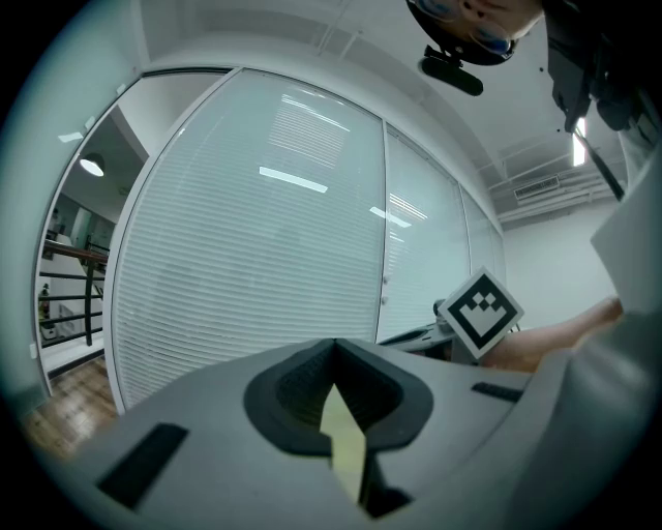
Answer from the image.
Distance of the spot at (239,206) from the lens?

Somewhere near 43.8 centimeters.

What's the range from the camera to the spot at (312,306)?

Estimated at 49.7 centimeters.

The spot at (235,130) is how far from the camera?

Roughly 43.8 centimeters from the viewpoint.

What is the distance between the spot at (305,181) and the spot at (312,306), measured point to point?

44.5 centimeters

